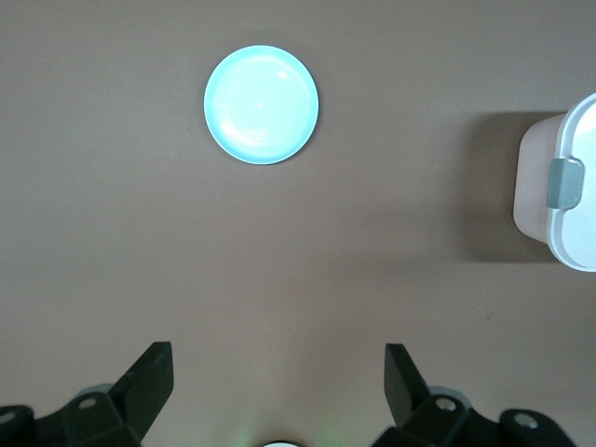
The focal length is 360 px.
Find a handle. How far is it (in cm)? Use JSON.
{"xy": [568, 195], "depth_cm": 46.2}
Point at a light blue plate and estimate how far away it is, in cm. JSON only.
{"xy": [261, 104], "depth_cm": 59.1}
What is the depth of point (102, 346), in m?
0.68
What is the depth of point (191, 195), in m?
0.62
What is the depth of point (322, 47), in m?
0.58
